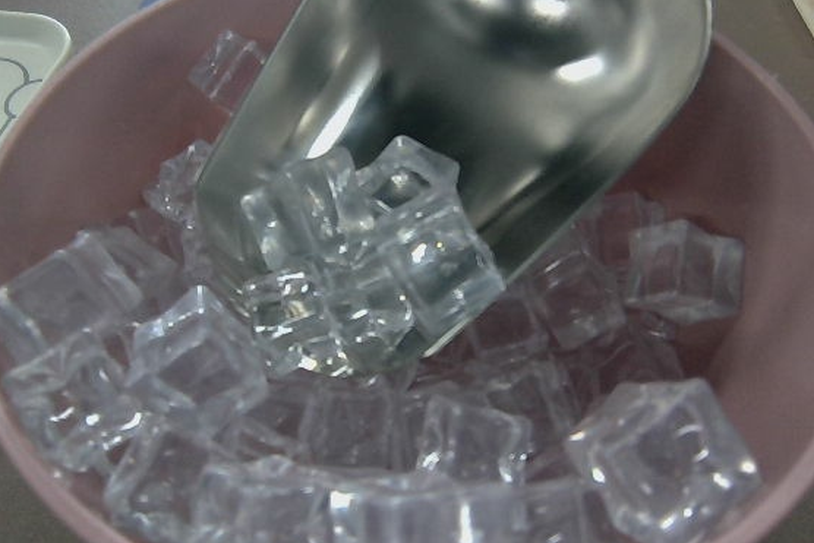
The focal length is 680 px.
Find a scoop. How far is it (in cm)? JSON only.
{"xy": [524, 37], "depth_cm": 18.6}
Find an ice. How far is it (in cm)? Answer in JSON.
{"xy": [639, 432], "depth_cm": 13.0}
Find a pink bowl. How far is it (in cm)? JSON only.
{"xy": [742, 166], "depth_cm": 18.9}
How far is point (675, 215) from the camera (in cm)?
21.1
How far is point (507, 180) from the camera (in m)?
0.18
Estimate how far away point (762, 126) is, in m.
0.18
